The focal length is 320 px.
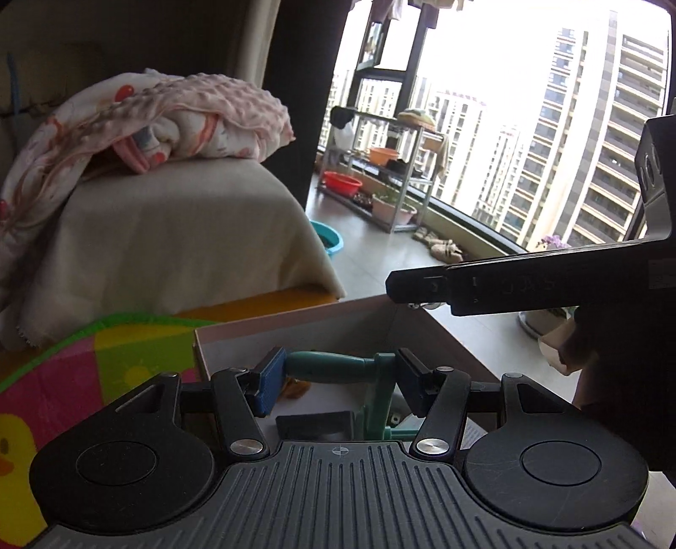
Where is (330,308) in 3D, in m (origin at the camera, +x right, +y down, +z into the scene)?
(-0.007, 0.023, 0.251)

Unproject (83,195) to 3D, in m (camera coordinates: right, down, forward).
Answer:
(-0.230, -0.075, 0.207)

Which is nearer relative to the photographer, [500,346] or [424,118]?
[500,346]

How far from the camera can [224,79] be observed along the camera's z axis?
0.29m

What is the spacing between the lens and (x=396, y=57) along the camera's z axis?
2107mm

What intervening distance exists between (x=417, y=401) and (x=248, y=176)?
0.29m

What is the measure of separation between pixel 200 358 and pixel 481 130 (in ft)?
7.79

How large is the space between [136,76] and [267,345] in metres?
0.37

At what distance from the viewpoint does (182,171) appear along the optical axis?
277 mm

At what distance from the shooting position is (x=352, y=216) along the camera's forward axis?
7.306 feet

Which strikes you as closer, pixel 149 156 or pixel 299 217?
pixel 149 156

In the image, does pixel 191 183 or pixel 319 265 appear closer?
pixel 191 183

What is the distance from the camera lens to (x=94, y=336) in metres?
0.23

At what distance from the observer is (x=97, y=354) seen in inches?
8.43

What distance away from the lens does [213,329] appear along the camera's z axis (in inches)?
7.86

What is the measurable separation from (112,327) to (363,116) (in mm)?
2329

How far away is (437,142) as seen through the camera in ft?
6.25
